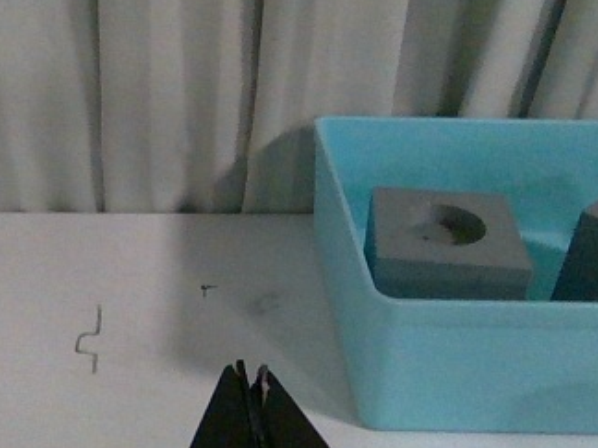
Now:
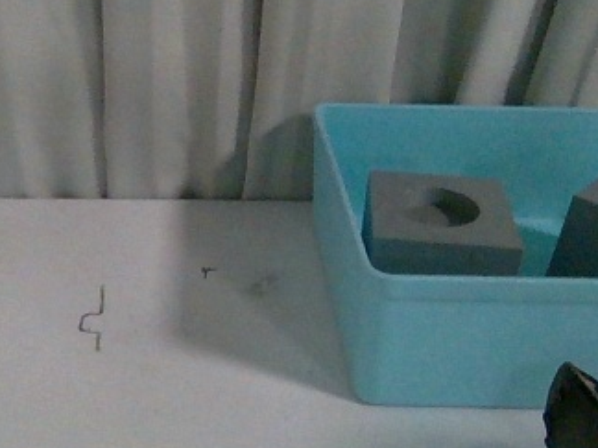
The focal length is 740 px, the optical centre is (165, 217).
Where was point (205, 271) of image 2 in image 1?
[205, 289]
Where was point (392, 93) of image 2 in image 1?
[394, 105]
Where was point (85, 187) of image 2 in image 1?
[82, 201]
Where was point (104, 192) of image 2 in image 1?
[101, 206]
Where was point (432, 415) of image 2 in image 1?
[438, 441]
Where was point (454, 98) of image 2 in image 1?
[458, 111]
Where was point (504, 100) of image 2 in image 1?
[509, 113]
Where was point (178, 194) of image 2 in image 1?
[176, 208]
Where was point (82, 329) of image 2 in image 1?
[78, 350]
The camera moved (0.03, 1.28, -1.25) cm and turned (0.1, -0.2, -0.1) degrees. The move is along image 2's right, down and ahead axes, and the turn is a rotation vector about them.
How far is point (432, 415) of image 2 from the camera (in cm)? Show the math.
Same point in image 1: (438, 441)
Lens distortion: small
Corrected for the turn = (438, 441) rotated by (-0.1, 0.2, 0.1) degrees = (441, 443)
Shift in y = 443 - 415 = 28 px
Pixels from centre = 443 - 217 = 226 px
Depth = (focal length * move down - pixels from centre * move ahead) / shift = (740 * 1.28 - 226 * (-1.25)) / 28 = (947.2 - (-282.5)) / 28 = 1229.7 / 28 = 43.9 cm
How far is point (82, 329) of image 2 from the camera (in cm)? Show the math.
Same point in image 1: (78, 350)
Lens distortion: small
Corrected for the turn = (78, 350) rotated by (-0.1, 0.2, 0.1) degrees = (80, 351)
Shift in y = 351 - 329 = 22 px
Pixels from centre = 351 - 217 = 134 px
Depth = (focal length * move down - pixels from centre * move ahead) / shift = (740 * 1.28 - 134 * (-1.25)) / 22 = (947.2 - (-167.5)) / 22 = 1114.7 / 22 = 50.7 cm
